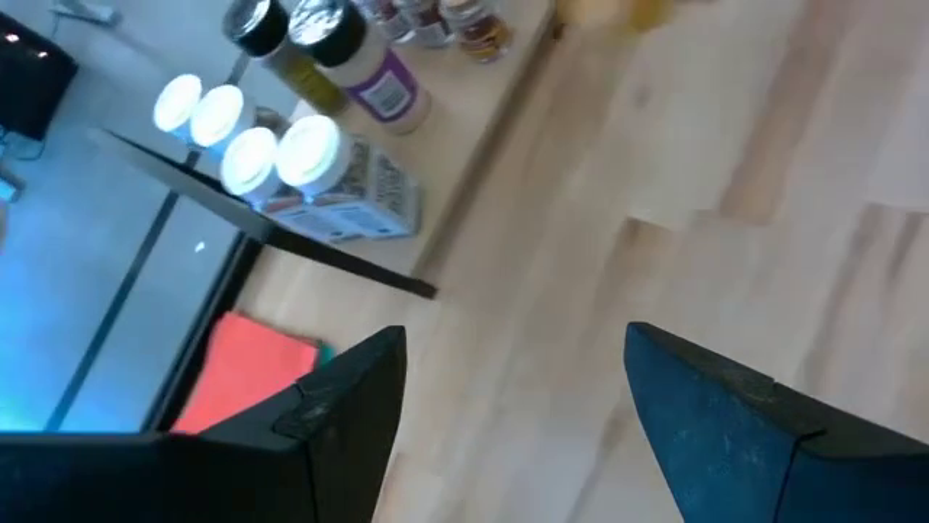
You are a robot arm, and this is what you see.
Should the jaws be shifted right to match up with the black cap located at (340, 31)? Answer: No.
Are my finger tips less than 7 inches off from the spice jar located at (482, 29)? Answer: No.
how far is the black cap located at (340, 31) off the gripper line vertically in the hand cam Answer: 3.6 inches up.
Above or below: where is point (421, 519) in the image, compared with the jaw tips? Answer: Below.
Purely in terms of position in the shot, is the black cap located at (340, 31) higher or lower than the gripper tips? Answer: Higher.
